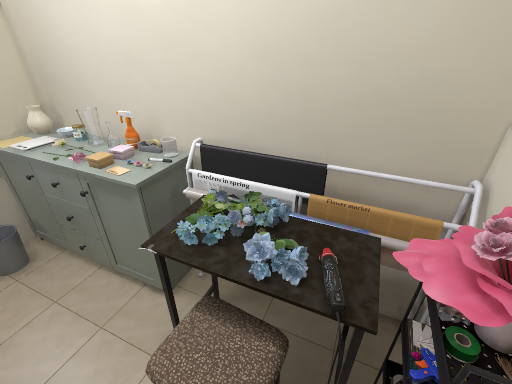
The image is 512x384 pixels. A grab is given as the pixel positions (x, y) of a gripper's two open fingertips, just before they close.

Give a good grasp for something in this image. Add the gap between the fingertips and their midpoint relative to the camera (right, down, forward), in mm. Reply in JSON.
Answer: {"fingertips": [[320, 283], [343, 286]], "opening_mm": 65, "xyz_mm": [224, 275, 764]}

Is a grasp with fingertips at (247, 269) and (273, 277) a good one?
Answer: Yes

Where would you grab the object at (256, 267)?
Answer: [[247, 271], [273, 273]]

